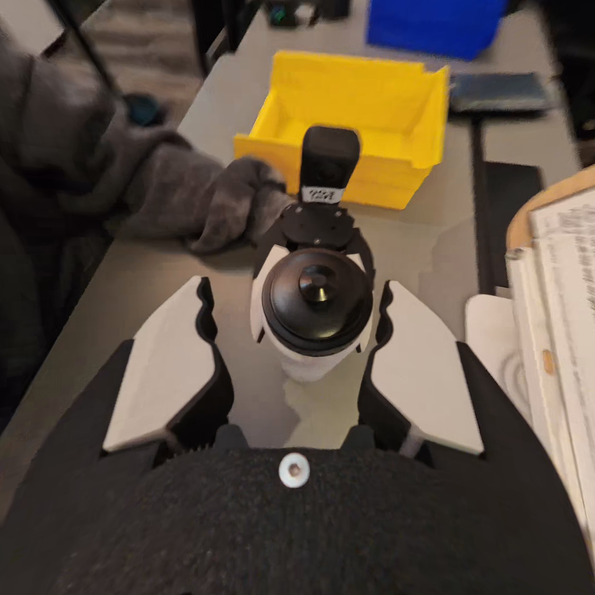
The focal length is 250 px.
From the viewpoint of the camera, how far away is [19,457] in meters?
0.30

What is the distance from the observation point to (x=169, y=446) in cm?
5.9

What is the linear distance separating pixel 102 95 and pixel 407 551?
52.3 cm

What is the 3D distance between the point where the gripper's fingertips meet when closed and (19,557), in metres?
0.12

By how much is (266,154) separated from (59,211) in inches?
12.97

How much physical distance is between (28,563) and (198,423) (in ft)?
0.10

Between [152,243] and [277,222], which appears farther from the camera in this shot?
[152,243]

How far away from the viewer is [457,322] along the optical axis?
34.5 centimetres

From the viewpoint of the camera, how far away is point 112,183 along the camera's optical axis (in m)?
0.36

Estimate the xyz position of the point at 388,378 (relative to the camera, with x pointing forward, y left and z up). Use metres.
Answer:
(0.072, -0.026, -0.024)

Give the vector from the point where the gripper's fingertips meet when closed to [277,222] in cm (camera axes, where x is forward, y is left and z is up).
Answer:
(11.1, 2.0, 6.6)

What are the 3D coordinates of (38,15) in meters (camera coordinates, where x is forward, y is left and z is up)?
(1.870, 1.940, 2.116)

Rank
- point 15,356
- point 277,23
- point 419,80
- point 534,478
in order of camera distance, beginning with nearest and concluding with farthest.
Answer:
point 534,478 < point 15,356 < point 419,80 < point 277,23

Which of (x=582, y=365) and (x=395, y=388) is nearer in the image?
(x=395, y=388)

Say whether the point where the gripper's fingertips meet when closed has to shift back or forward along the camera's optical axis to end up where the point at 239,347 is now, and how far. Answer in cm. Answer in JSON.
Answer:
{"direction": "forward", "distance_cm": 19.8}

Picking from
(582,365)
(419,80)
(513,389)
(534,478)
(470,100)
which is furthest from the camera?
(470,100)

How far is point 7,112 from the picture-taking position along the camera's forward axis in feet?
0.92

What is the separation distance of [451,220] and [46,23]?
10.888ft

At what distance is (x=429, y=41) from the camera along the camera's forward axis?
582 mm

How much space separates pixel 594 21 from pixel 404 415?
1.28 meters

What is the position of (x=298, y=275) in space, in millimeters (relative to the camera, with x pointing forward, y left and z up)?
(142, -1, 12)

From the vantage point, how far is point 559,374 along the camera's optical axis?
192 millimetres

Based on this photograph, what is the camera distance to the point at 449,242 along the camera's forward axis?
1.292 ft

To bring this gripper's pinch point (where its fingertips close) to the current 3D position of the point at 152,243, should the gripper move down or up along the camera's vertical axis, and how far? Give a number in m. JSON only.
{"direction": "up", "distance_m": 0.079}

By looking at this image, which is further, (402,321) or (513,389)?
(513,389)

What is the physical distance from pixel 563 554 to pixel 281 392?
292mm

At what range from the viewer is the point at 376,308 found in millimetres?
357
